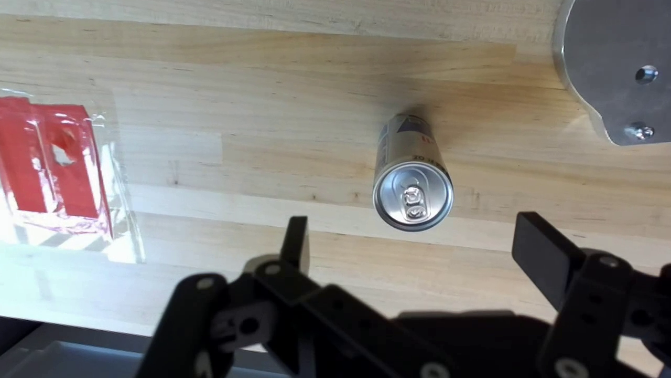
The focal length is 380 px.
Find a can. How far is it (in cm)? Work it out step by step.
Location: (413, 190)
Opposite edges: (375, 172), (447, 172)
Apparent size = 447 - 375 = 72 px
Real size: about 4.7 cm
Depth = focal length * real size / apparent size = 380 * 4.7 / 72 = 24.8 cm
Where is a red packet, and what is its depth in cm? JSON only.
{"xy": [50, 163], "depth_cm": 43.9}
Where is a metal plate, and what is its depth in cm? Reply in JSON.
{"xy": [611, 43], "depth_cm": 30.8}
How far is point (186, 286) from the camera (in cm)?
10.7
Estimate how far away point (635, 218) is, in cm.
37.4
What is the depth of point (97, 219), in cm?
45.9
